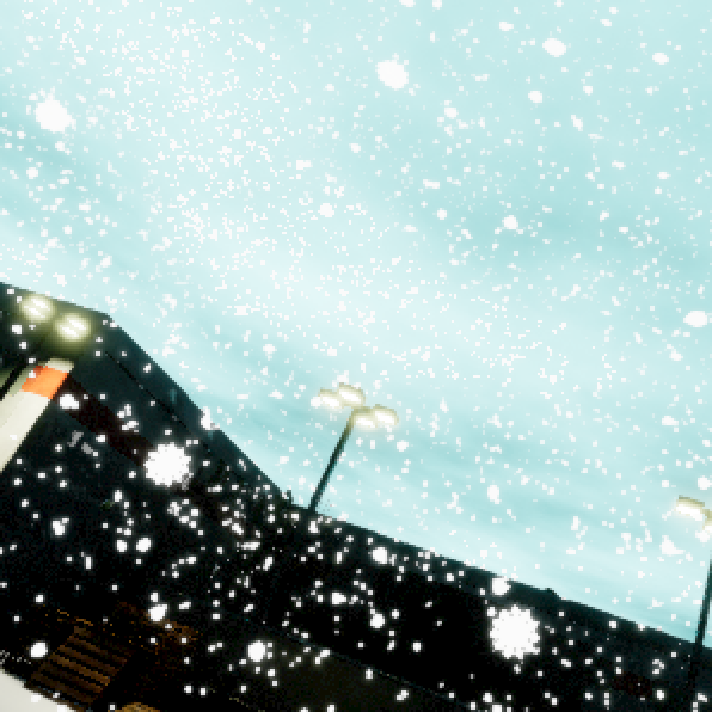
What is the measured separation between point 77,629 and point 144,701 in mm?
2739

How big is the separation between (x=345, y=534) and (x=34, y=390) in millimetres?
22648

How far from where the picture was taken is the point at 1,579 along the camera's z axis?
28.9m

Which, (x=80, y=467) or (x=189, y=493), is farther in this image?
(x=189, y=493)

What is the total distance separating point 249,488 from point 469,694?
17.0m

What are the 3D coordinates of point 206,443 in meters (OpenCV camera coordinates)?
(-6.50, 4.01, 37.43)

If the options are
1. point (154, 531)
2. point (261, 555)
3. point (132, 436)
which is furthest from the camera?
point (261, 555)

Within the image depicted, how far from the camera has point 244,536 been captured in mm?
43803

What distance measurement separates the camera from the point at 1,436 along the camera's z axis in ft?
91.0

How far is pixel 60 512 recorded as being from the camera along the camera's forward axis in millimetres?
30505

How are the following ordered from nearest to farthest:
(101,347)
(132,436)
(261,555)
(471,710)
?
(471,710), (101,347), (132,436), (261,555)

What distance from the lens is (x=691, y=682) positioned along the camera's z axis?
1749 cm

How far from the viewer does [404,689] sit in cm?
2714

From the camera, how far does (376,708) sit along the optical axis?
27099 mm

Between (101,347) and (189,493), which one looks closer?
(101,347)

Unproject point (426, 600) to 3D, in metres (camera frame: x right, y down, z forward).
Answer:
(3.25, 10.27, 32.64)

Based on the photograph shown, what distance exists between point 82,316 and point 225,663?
13216mm

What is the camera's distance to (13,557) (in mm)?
29065

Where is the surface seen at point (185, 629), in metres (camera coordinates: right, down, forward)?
(-4.59, 7.80, 23.50)

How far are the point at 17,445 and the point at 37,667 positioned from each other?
7071mm

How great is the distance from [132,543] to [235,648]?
801cm

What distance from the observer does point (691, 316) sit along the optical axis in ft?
18.1

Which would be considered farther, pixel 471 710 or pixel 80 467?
pixel 80 467
